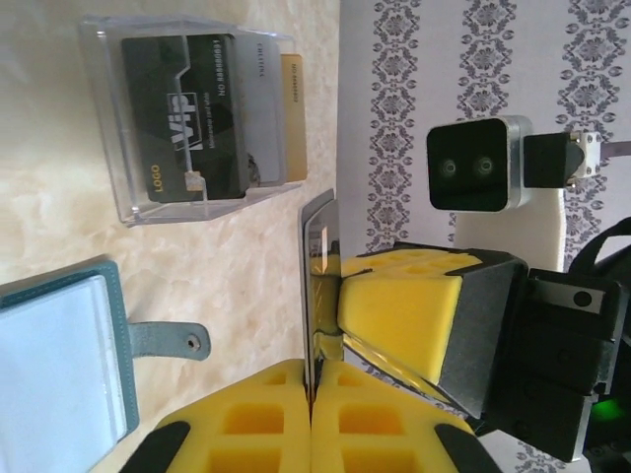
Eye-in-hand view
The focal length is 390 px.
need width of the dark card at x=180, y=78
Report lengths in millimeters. 55 millimeters
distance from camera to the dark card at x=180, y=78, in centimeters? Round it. 20 centimeters
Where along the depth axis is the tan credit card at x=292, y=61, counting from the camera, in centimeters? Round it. 25 centimeters
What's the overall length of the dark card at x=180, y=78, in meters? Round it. 0.08 meters
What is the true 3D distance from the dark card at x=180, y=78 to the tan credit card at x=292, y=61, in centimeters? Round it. 8 centimeters
